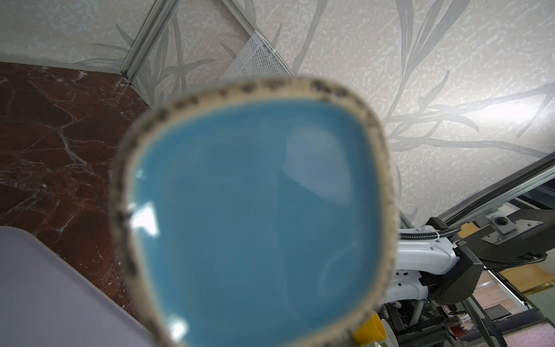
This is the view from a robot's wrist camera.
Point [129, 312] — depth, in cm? 29.0
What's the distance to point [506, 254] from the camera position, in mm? 488
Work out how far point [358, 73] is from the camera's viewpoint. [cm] 55.0
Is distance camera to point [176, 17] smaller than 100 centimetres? yep
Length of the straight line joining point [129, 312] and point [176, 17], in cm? 68.8
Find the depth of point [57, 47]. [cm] 44.9
